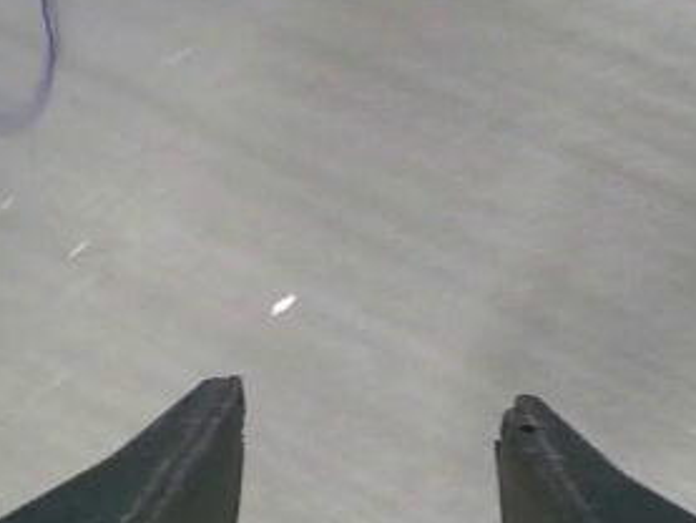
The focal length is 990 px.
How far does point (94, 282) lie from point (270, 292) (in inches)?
2.65

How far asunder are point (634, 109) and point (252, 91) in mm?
129

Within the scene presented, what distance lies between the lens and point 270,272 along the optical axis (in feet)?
1.117

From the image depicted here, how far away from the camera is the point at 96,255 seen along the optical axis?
0.358m

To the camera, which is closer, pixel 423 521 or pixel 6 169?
pixel 423 521

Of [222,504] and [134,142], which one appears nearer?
[222,504]

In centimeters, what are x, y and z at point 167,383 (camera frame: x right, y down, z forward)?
(-6.4, 4.3, 34.9)

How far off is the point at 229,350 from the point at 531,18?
0.495ft

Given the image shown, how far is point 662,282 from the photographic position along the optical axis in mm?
306

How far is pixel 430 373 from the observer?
0.324 meters

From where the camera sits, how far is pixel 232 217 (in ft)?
1.132

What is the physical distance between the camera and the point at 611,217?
311mm

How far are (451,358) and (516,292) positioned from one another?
0.099 ft

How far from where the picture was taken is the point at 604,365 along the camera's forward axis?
0.309m

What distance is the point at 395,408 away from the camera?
327 mm

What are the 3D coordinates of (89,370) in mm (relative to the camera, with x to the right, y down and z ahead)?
(-93, 40, 357)

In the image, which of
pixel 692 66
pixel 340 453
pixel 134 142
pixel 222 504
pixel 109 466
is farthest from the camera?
pixel 134 142
